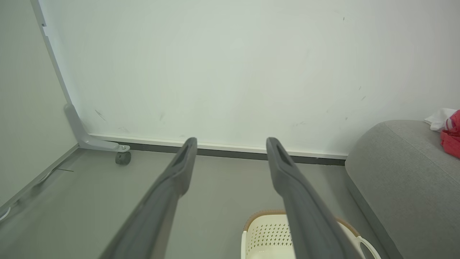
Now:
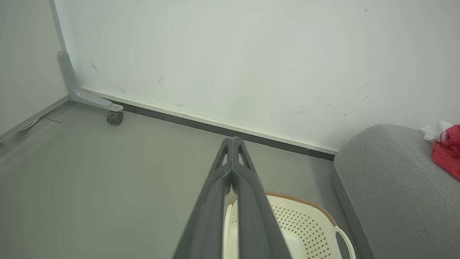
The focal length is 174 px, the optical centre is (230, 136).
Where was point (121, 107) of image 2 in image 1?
[128, 147]
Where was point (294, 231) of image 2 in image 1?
hidden
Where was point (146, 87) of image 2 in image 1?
[149, 125]
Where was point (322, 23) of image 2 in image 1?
[303, 39]
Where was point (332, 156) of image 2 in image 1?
[343, 161]
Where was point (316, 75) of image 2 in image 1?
[308, 86]
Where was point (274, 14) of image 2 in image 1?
[257, 39]
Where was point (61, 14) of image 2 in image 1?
[64, 72]
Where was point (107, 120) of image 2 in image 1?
[116, 161]
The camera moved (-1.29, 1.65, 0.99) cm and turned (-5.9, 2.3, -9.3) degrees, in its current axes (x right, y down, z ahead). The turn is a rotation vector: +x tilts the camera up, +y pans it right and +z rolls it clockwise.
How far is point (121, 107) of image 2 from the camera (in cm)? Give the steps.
Same point in image 1: (128, 147)
Lens distortion: small
Corrected for the turn = (128, 147) rotated by (5.9, -2.3, 9.3) degrees = (119, 112)
Shift in y = 112 - 107 = 5 px, too small to triangulate
Depth by eye ≈ 68.5 cm
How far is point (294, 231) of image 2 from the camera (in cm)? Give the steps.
Same point in image 1: hidden, so can't triangulate
Depth by eye ≈ 53.5 cm
